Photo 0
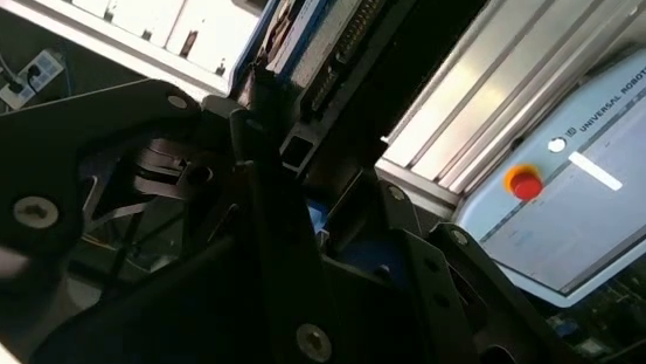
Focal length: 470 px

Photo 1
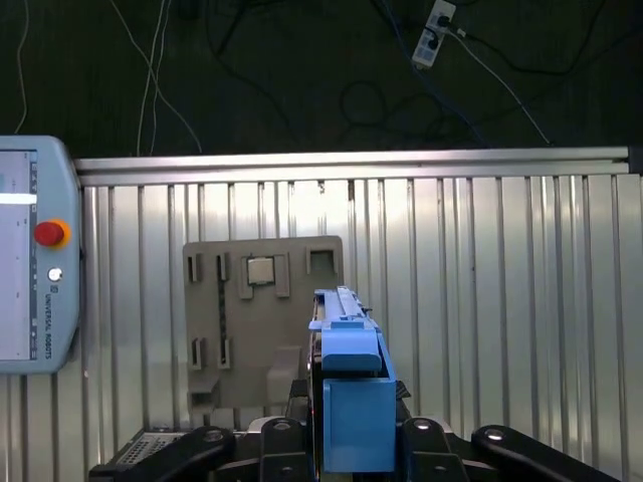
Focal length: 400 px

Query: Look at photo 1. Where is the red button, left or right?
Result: left
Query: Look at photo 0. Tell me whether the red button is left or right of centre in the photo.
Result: right
